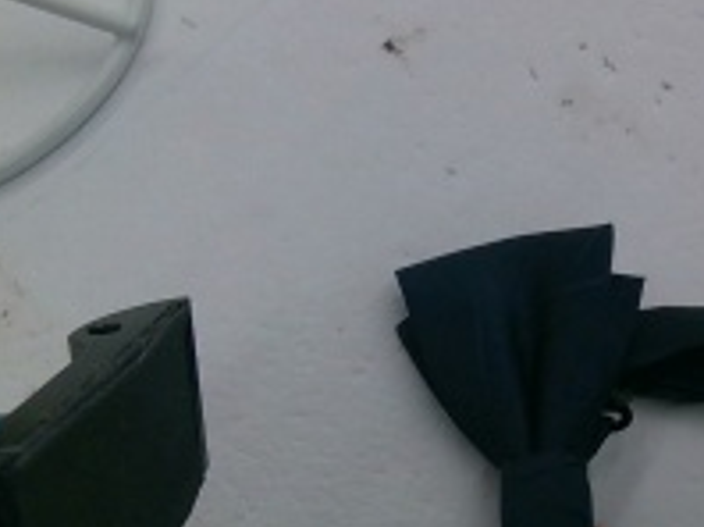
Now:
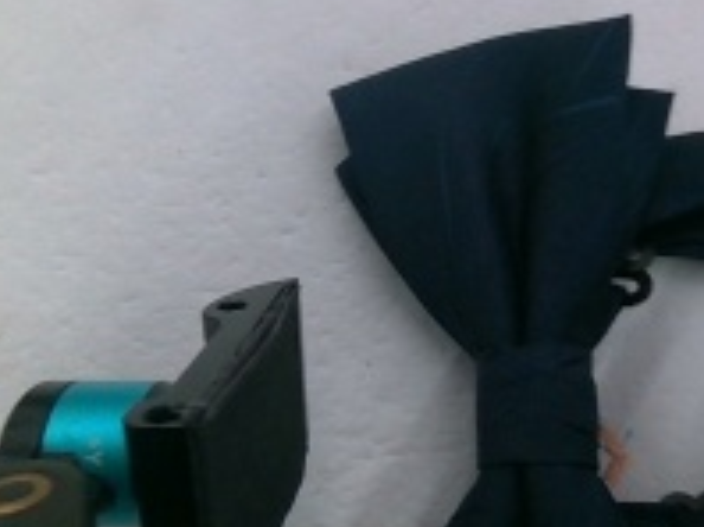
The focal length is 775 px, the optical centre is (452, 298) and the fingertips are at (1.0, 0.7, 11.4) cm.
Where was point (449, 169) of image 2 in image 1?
[482, 328]
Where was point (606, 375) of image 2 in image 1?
[599, 487]
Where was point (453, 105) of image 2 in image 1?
[485, 282]
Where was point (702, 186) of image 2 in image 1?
[665, 344]
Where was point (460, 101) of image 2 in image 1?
[490, 280]
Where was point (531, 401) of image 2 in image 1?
[541, 492]
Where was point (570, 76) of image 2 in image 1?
[569, 264]
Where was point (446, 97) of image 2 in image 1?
[480, 277]
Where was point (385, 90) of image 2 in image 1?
[436, 271]
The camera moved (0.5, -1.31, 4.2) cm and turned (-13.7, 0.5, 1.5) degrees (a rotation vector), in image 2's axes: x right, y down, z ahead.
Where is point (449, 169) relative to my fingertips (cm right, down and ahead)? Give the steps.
Match in image 1: (482, 328)
Lens distortion: small
Corrected for the turn = (482, 328) rotated by (13.7, -0.5, -1.5) degrees = (474, 140)
Shift in y = 140 − 169 = -29 px
Pixels from centre = 140 − 298 = -158 px
Depth = (focal length × move down − pixels from centre × move ahead) / shift = (775 × (-1.31) − (-158) × 4.2) / (-29) = (-1015.25 − (-663.6)) / (-29) = -351.65 / (-29) = 12.1 cm
Right of the camera = (x − centre x) × depth / focal length = (449 − 452) × 12.1 / 775 = 0.0 cm
Down from the camera = (y − centre y) × depth / focal length = (169 − 298) × 12.1 / 775 = -2.0 cm
From the fingertips = (right, down, depth) − fingertips = (0.0, -2.0, 12.1) − (1.0, 0.7, 11.4) = (-1.0, -2.7, 0.7) cm
Is that point where the fingertips would close? no
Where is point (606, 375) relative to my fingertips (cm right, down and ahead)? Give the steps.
Match in image 1: (599, 487)
Lens distortion: small
Corrected for the turn = (599, 487) rotated by (13.7, -0.5, -1.5) degrees = (590, 294)
Shift in y = 294 − 375 = -81 px
Pixels from centre = 294 − 298 = -4 px
Depth = (focal length × move down − pixels from centre × move ahead) / shift = (775 × (-1.31) − (-4) × 4.2) / (-81) = (-1015.25 − (-16.8)) / (-81) = -998.45 / (-81) = 12.3 cm
Right of the camera = (x − centre x) × depth / focal length = (606 − 452) × 12.3 / 775 = 2.4 cm
Down from the camera = (y − centre y) × depth / focal length = (375 − 298) × 12.3 / 775 = 1.2 cm
From the fingertips = (right, down, depth) − fingertips = (2.4, 1.2, 12.3) − (1.0, 0.7, 11.4) = (1.4, 0.5, 0.9) cm
Is that point where the fingertips would close? maybe
